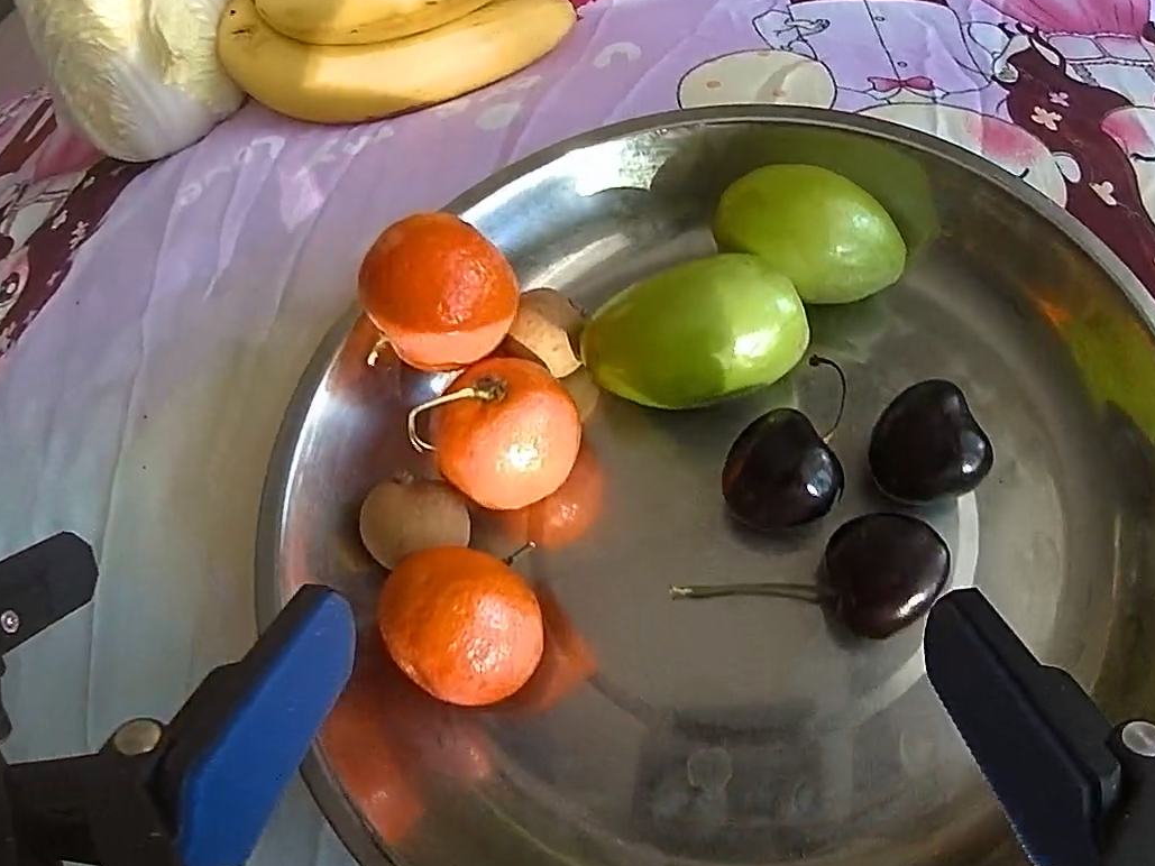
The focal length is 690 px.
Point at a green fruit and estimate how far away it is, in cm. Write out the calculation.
Location: (711, 329)
Opposite edges: (587, 367), (799, 300)
Span in pixels = √((799 - 587)² + (367 - 300)²) = 222 px
Physical span ≈ 5.5 cm
Distance = focal length × physical span / span in pixels = 690 × 5.5 / 222 = 17.1 cm
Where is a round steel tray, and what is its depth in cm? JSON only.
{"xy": [730, 820], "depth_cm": 12.9}
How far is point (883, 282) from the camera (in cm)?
17.7
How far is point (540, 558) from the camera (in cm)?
16.6
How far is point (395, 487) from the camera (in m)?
0.16
